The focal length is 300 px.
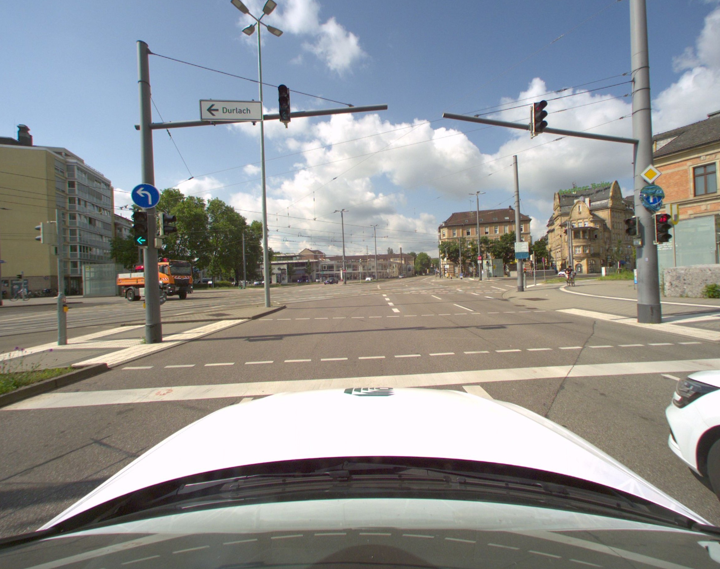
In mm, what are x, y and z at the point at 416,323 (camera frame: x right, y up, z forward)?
(1857, -1246, 9869)

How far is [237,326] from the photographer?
9.98m

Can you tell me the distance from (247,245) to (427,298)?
189ft

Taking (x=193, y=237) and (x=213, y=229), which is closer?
(x=193, y=237)

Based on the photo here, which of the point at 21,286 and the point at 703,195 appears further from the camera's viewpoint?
the point at 21,286

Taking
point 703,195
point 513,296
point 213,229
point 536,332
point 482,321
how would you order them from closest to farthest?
1. point 536,332
2. point 482,321
3. point 513,296
4. point 703,195
5. point 213,229

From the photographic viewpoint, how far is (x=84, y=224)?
53.7m

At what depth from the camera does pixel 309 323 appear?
10.2 m

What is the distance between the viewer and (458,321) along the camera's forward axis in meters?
10.1

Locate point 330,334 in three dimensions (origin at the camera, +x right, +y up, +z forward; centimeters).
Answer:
(-77, -132, 814)

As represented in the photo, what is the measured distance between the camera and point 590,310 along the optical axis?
11755 millimetres

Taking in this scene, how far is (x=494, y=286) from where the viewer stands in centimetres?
3045

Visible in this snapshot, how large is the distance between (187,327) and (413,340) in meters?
7.62

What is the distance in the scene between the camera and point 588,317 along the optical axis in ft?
34.1

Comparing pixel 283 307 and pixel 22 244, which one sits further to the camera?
pixel 22 244

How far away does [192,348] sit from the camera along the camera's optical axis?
23.0 feet

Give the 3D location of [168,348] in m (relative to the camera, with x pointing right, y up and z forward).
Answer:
(-4.30, -1.40, 6.87)

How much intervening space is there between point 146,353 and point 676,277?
20.4 m

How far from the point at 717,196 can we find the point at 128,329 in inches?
1534

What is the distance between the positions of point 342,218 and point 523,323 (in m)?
49.2

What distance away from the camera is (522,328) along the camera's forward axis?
8487 mm

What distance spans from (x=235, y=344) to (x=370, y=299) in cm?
1305

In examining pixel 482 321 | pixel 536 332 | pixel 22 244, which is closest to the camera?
pixel 536 332
